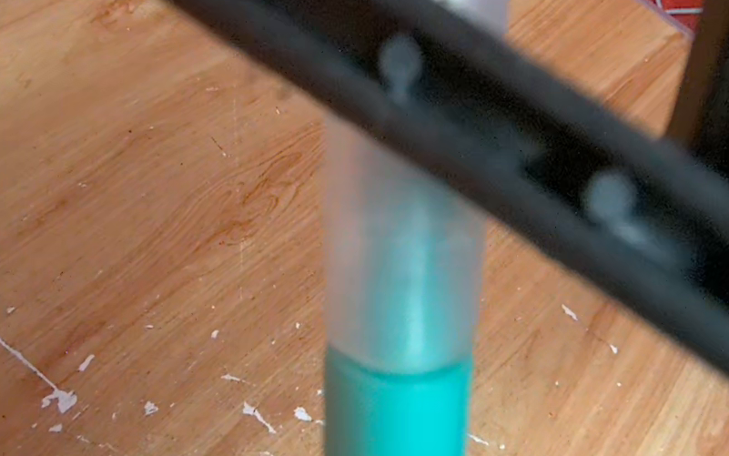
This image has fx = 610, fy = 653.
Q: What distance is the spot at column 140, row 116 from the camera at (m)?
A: Its depth is about 0.420 metres.
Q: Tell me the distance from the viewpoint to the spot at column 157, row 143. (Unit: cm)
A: I'd estimate 41.1 centimetres.
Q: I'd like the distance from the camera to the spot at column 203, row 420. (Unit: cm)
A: The camera is 32.4 centimetres from the spot at column 203, row 420.
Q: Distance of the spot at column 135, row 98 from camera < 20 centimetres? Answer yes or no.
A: no
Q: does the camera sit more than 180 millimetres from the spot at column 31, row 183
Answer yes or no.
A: yes
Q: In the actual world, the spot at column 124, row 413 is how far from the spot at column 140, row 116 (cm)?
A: Somewhere around 19.1 centimetres.
